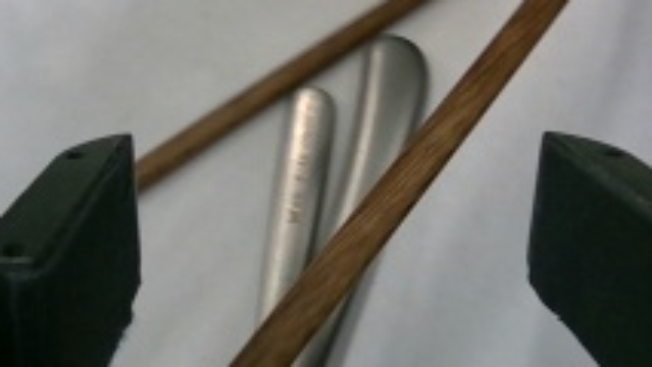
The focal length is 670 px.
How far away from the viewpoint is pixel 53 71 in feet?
0.61

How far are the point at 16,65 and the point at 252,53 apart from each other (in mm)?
70

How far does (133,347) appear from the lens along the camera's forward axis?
0.553 feet

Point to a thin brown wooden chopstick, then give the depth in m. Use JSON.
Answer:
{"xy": [433, 139], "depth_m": 0.106}

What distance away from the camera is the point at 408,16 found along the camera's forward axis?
0.19m

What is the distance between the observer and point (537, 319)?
169mm

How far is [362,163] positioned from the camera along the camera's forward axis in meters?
0.18

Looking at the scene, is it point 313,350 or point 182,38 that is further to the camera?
point 182,38

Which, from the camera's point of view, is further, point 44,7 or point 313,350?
point 44,7

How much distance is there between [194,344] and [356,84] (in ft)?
0.27

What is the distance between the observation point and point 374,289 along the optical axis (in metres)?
0.17

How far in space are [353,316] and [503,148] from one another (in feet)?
0.20

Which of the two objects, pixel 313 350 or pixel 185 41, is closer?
pixel 313 350

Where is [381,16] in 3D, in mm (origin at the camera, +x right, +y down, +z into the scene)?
(15, -47, 187)

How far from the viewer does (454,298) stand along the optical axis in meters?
0.17

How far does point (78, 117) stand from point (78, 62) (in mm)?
17

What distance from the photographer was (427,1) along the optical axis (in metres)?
0.19

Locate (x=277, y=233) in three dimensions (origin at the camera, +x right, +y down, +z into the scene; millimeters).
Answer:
(-13, 13, 174)
